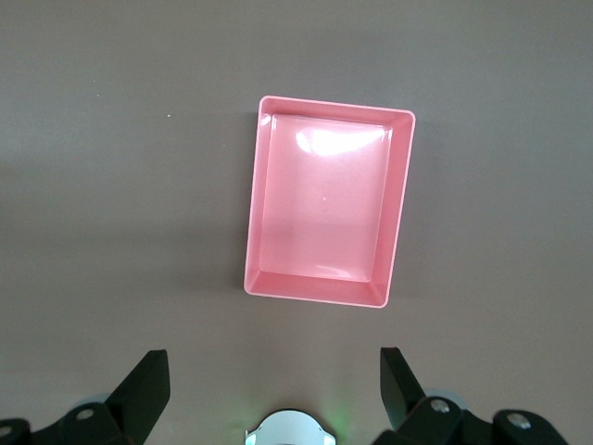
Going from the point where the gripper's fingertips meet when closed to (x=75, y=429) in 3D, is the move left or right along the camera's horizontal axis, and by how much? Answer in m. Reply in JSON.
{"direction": "left", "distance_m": 0.050}

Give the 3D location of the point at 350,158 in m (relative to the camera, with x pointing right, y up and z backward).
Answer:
(0.095, 0.118, -0.653)

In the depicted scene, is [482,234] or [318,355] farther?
[318,355]

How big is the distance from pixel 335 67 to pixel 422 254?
37.8 cm

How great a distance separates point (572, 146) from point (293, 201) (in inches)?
20.13

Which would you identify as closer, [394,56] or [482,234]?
[394,56]

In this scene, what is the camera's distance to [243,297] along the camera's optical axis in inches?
27.82

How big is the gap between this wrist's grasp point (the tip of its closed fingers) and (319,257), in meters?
0.53

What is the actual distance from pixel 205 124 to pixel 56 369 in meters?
0.60

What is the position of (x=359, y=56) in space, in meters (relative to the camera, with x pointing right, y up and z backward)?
(0.107, 0.293, -0.622)

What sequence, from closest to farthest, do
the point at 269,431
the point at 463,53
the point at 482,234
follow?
1. the point at 463,53
2. the point at 482,234
3. the point at 269,431

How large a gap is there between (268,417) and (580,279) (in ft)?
2.22

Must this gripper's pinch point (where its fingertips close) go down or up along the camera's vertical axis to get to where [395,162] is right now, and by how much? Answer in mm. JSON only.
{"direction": "up", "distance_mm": 165}

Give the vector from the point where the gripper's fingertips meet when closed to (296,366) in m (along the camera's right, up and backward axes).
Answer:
(0.007, -0.231, -0.566)

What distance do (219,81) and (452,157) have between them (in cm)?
44.2

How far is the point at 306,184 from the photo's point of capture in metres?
0.67

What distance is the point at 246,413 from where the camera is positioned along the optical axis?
75.3cm

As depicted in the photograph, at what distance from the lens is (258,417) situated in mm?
754

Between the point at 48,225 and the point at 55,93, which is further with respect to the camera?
the point at 48,225

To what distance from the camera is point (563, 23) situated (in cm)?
60.2

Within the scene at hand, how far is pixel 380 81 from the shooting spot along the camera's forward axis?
62.8cm

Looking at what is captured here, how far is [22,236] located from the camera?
0.70 meters

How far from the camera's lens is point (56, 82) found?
0.65 metres

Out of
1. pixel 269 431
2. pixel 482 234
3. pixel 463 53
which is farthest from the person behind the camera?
pixel 269 431

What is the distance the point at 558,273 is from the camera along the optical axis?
679mm

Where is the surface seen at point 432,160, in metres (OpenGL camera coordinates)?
(0.243, 0.115, -0.650)

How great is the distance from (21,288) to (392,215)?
2.435 ft
